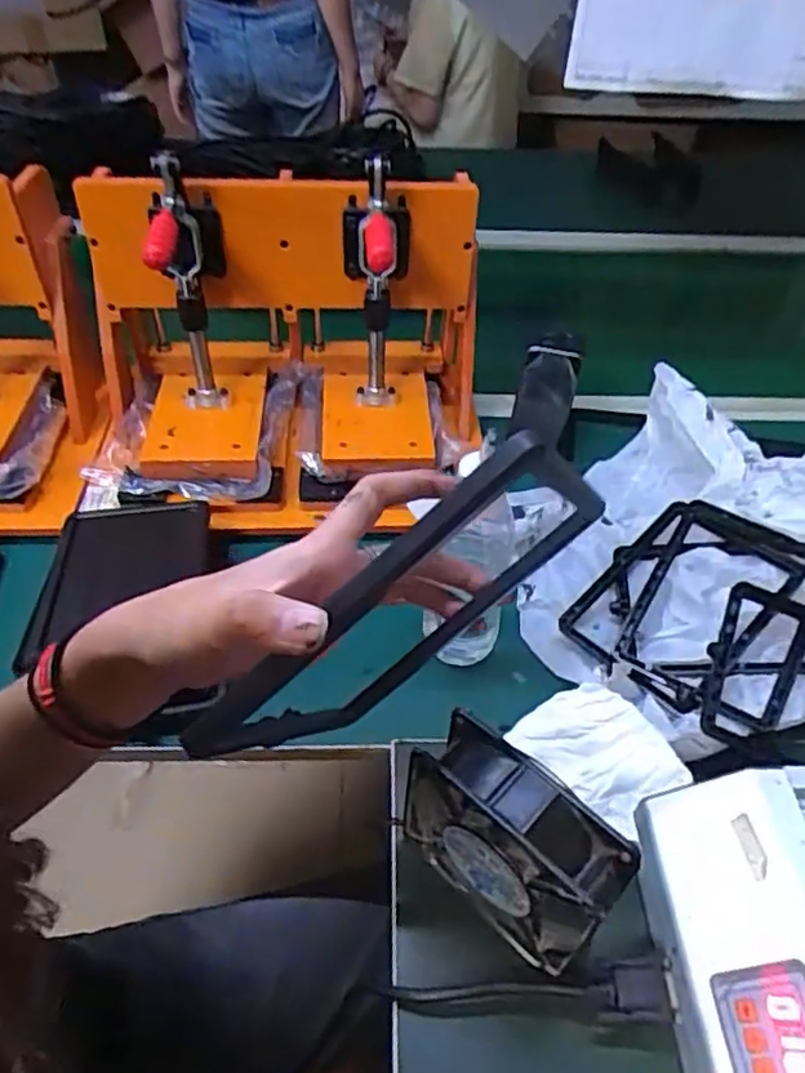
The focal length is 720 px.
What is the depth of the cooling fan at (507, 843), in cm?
40.5
